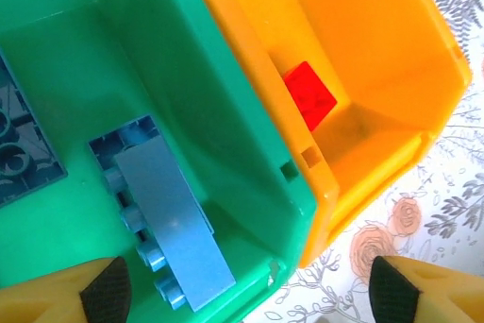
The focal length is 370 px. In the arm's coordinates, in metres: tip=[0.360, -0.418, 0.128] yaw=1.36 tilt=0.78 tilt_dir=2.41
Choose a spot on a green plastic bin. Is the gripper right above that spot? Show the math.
Green plastic bin: pixel (211, 73)
Spot straight below the gripper: (200, 259)
Offset right in the picture ≈ 0.000 m
Offset up in the picture ≈ 0.064 m
Picture right, in the arm's axes = (cos(yaw), sin(yaw)) = (cos(1.36), sin(1.36)) = (0.209, 0.978)
Picture up, in the arm's axes = (-sin(yaw), cos(yaw)) = (-0.978, 0.209)
Move = offset right × picture right + offset up × picture up = 0.000 × (0.209, 0.978) + 0.064 × (-0.978, 0.209) = (-0.063, 0.013) m
Target = tip + move = (0.360, -0.418) + (-0.063, 0.013) = (0.297, -0.405) m
Distance to move = √((-0.063)² + 0.013²) = 0.064 m
Lined up (within 0.02 m)? 0.064 ≥ 0.02, so no
